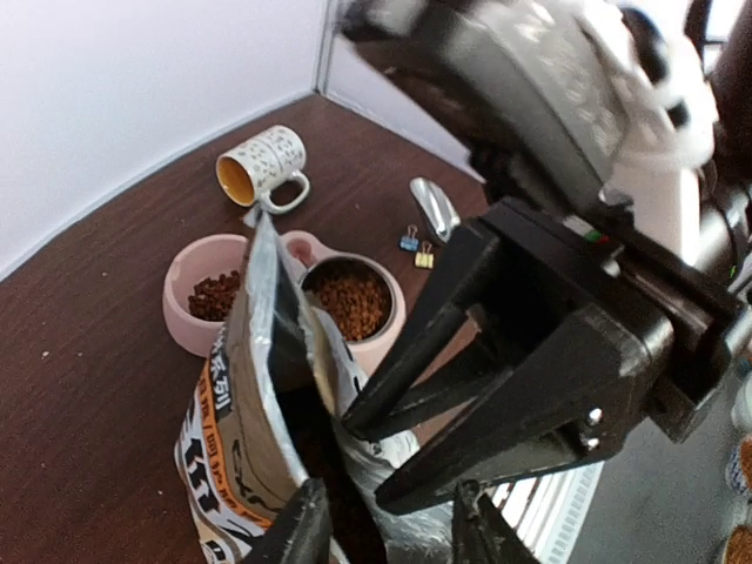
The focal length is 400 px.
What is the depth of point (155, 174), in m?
0.579
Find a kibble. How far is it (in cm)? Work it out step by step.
Pixel: (350, 290)
Edge pixels: (326, 262), (380, 329)
Apparent size = √((380 - 326)² + (329 - 262)²) = 86 px
Physical size ≈ 10.7 cm
Depth = focal length × physical size / apparent size = 400 × 10.7 / 86 = 49.8 cm
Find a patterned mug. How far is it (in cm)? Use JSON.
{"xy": [270, 159], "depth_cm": 53.7}
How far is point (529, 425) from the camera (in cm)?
8.4
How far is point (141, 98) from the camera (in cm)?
49.6
